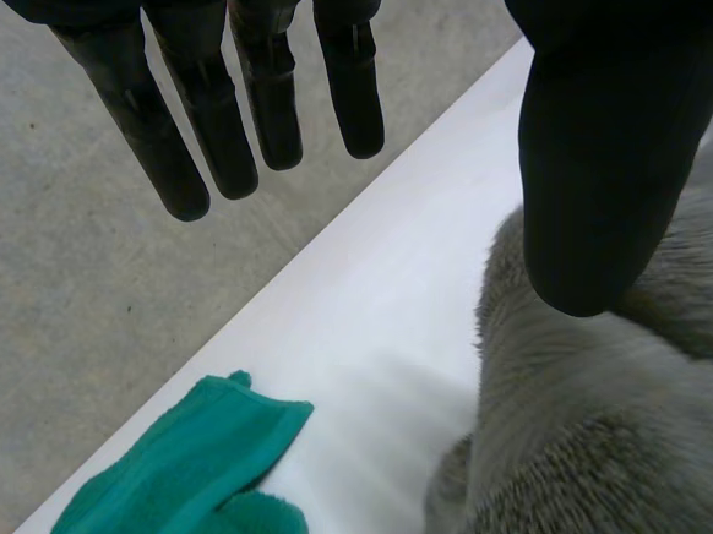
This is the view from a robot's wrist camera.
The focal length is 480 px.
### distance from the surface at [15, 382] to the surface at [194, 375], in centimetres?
approx 19.7 centimetres

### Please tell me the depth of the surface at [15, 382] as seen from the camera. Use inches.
Roughly 21.0 inches.

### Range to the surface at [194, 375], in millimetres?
566 millimetres from the camera.

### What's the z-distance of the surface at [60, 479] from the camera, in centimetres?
It's 56.5 centimetres away.

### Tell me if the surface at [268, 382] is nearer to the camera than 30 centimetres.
No.

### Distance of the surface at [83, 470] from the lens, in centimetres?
Looks like 56.0 centimetres.

